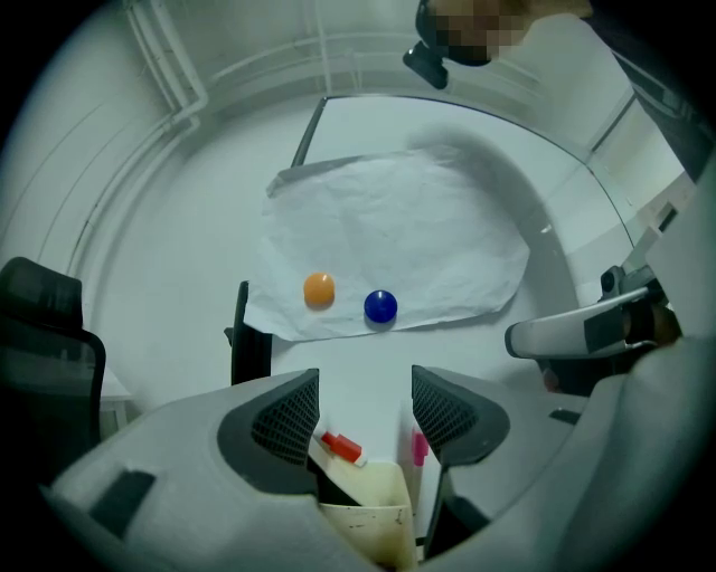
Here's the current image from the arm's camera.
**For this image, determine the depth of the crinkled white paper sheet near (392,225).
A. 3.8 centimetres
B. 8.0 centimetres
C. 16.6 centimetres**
C

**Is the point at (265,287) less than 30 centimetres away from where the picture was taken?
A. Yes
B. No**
A

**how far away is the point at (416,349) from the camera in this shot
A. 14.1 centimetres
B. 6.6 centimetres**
A

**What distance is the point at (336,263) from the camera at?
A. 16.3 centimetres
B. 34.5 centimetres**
A

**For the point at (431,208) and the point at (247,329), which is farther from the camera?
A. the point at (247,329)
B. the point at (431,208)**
B

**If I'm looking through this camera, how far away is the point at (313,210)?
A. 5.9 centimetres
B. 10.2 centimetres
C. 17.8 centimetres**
C

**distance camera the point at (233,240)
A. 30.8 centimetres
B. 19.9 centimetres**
B

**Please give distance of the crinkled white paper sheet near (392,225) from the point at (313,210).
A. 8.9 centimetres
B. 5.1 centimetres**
A

